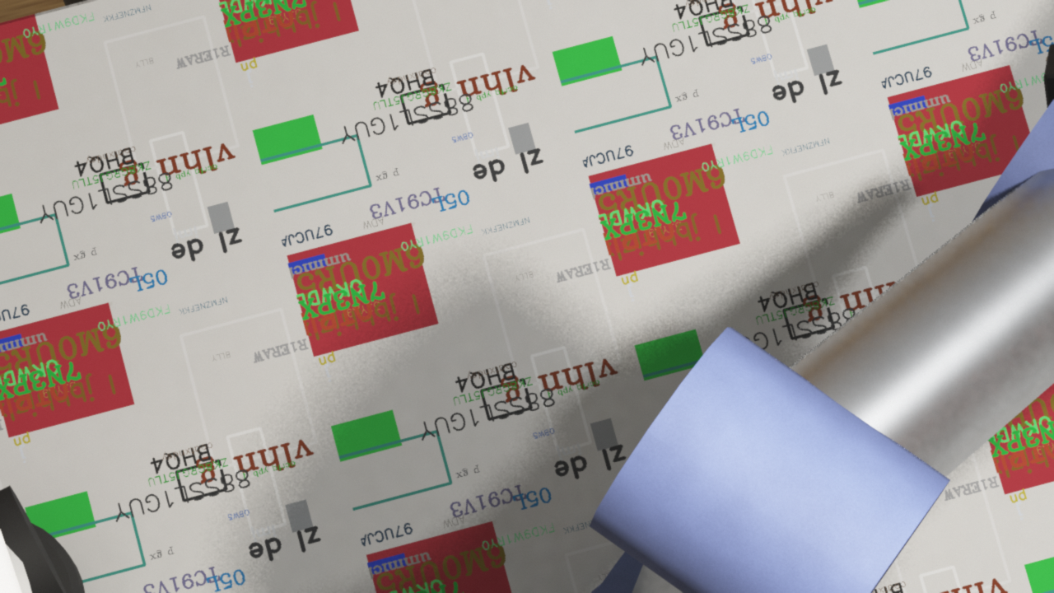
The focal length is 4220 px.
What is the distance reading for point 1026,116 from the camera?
7.123 ft

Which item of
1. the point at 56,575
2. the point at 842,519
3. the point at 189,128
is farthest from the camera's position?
the point at 189,128

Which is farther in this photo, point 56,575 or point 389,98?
point 389,98

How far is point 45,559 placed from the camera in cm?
198.6

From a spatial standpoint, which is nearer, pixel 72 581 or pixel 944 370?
pixel 944 370

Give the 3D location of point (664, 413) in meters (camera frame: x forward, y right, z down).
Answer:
(1.622, 0.053, 0.045)

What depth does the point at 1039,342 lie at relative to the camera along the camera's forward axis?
1742 mm

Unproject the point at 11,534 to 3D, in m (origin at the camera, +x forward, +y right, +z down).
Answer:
(1.981, -0.242, 0.112)

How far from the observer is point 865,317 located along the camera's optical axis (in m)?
1.720

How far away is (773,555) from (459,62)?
61.5 centimetres

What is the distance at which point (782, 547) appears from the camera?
161.6cm

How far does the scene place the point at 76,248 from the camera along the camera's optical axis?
2157 millimetres

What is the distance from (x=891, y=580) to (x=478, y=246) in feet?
0.885

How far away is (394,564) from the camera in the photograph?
2.125m

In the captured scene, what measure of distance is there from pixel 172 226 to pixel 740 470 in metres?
0.611

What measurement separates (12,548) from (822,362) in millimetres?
473

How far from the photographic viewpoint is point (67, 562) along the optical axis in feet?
6.862

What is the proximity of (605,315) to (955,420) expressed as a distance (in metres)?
0.474

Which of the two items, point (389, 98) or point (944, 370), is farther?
point (389, 98)

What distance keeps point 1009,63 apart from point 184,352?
1.477 ft

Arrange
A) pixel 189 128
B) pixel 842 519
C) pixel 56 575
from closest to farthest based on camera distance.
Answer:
pixel 842 519
pixel 56 575
pixel 189 128

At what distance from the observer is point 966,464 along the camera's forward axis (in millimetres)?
2135

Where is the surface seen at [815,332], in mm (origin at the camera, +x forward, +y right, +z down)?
(2149, 147, 18)
